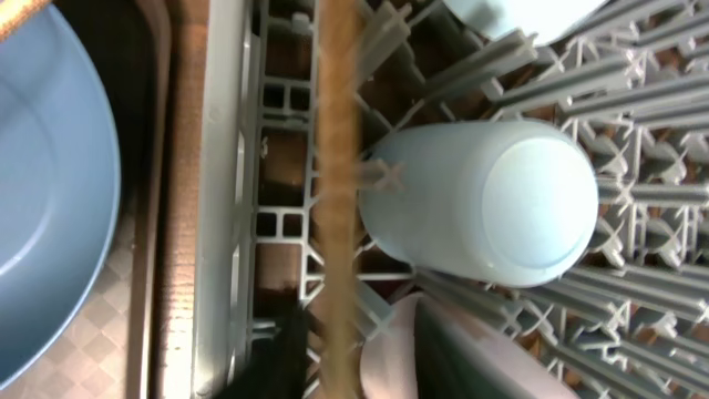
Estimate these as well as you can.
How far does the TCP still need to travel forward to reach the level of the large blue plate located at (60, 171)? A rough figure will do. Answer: Roughly 9 centimeters.
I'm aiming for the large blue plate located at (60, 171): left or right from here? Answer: Left for the large blue plate located at (60, 171).
